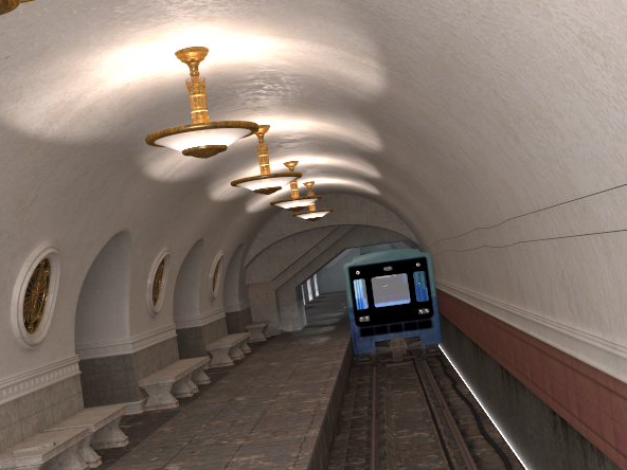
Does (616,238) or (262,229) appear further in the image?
(262,229)

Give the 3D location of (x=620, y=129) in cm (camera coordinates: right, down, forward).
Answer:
(144, -49, 439)

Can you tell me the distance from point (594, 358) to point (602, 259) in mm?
1144

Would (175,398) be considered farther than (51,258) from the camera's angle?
Yes

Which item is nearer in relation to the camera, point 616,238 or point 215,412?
point 616,238

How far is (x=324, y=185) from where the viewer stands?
80.0 feet

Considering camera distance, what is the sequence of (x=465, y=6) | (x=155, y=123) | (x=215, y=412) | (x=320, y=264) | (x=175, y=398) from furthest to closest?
1. (x=320, y=264)
2. (x=175, y=398)
3. (x=215, y=412)
4. (x=155, y=123)
5. (x=465, y=6)

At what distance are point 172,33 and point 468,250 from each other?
754 centimetres

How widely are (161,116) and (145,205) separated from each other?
11.6ft

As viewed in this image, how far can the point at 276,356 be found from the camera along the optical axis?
71.8ft

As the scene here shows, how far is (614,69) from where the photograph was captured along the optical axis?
3.95 meters

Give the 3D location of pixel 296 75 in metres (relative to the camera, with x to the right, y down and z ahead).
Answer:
(-0.18, -1.61, 9.54)

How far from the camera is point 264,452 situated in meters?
10.3

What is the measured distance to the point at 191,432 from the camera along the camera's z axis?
40.8ft

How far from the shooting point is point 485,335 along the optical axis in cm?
1426

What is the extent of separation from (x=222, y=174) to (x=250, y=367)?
17.5ft

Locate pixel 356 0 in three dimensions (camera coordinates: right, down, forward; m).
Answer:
(0.28, -1.51, 6.08)

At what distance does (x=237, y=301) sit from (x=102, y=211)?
15.1 metres

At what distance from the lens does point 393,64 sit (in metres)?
7.44

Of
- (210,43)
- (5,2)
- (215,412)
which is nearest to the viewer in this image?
(5,2)

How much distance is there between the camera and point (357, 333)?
74.6 feet

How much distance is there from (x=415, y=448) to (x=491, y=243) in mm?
5111

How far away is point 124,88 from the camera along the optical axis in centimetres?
895
